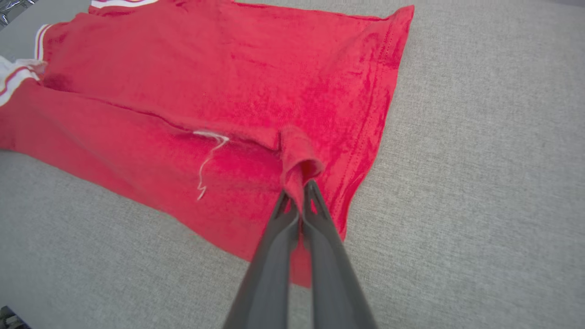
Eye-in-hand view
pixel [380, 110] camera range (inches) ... 7
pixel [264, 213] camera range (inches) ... 6
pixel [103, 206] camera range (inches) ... 7
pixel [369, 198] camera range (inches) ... 6
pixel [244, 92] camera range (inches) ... 8
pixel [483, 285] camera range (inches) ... 5
